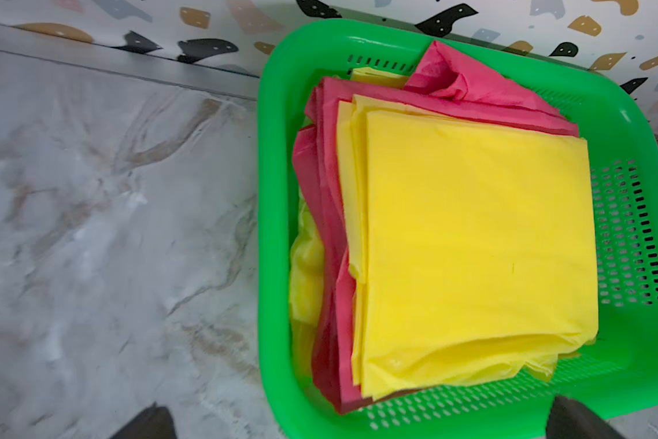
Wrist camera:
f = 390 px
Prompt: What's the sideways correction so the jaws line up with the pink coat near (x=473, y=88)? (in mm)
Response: 82 right

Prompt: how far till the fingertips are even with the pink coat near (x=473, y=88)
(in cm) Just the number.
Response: 22.7

